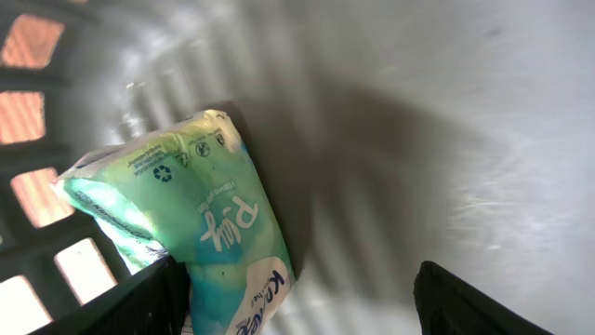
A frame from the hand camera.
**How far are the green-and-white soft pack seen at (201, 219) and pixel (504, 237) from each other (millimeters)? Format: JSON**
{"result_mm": 100}

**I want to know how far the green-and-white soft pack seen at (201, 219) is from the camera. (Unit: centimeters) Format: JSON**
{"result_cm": 8.6}

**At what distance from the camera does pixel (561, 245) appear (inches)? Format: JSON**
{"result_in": 3.9}

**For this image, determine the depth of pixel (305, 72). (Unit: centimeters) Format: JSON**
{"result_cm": 10.2}

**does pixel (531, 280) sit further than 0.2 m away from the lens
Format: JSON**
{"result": false}

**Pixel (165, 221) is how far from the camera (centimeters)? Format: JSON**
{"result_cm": 8.1}

